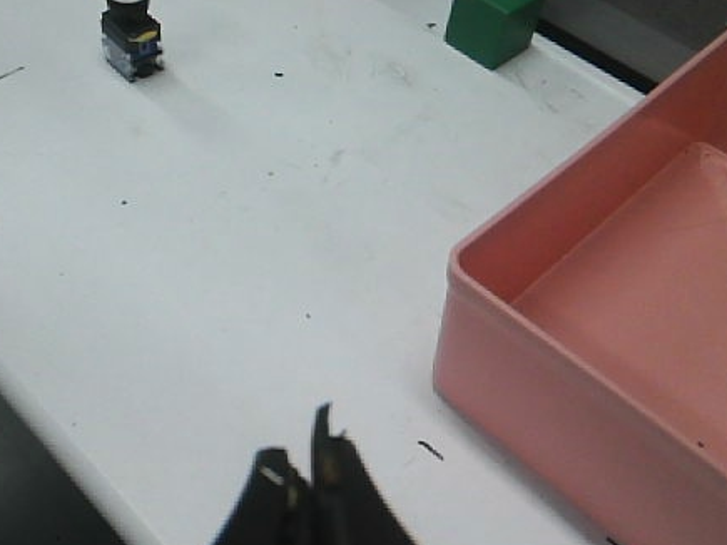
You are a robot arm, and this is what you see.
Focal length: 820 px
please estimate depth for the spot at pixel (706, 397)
0.465 meters
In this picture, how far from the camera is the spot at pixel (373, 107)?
0.590 meters
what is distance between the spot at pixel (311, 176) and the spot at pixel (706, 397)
0.265 meters
